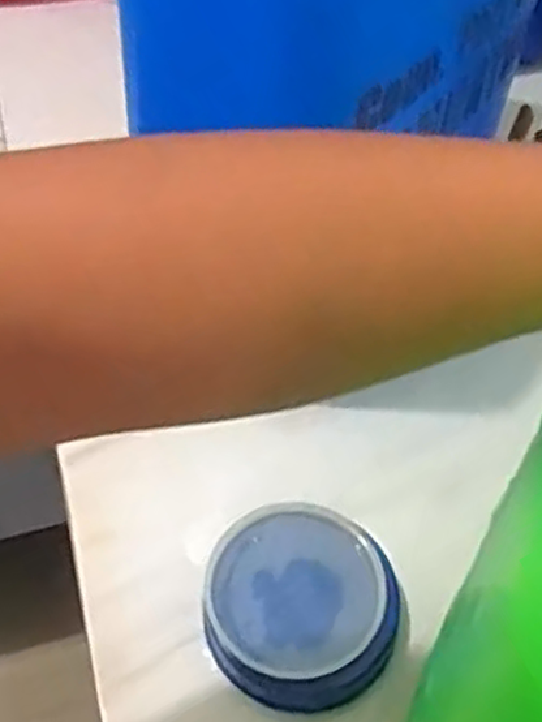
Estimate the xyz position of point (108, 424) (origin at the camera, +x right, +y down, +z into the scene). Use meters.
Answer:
(-0.049, 0.019, 0.269)

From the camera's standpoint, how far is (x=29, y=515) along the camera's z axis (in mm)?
1111

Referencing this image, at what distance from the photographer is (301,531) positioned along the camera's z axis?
1.876 ft

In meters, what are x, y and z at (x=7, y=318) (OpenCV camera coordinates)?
(-0.068, -0.011, 0.225)

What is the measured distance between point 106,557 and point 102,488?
0.173 ft

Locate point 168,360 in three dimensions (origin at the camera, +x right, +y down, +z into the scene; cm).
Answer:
(-2.8, 0.0, 24.1)

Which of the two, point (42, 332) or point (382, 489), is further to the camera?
point (382, 489)

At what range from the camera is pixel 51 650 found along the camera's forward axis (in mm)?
1398

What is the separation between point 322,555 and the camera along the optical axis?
0.566 metres

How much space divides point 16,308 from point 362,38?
15.79 inches

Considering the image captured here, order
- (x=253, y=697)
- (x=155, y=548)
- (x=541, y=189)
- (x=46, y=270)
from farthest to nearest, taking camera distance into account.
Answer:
(x=155, y=548)
(x=253, y=697)
(x=541, y=189)
(x=46, y=270)

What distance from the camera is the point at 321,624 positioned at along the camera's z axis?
54.2 cm

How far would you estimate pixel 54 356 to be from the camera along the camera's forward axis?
0.232 m

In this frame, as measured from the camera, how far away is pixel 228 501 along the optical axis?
0.622m

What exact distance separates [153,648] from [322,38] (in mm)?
400

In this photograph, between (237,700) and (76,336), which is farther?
(237,700)

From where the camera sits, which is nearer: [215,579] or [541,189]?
[541,189]

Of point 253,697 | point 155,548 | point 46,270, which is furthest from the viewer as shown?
point 155,548

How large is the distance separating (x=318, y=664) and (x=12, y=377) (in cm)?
35.1

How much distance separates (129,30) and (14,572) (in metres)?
1.094

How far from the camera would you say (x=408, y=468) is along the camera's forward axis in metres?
0.620

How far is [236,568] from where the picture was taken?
1.826 feet

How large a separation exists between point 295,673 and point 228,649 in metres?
0.042
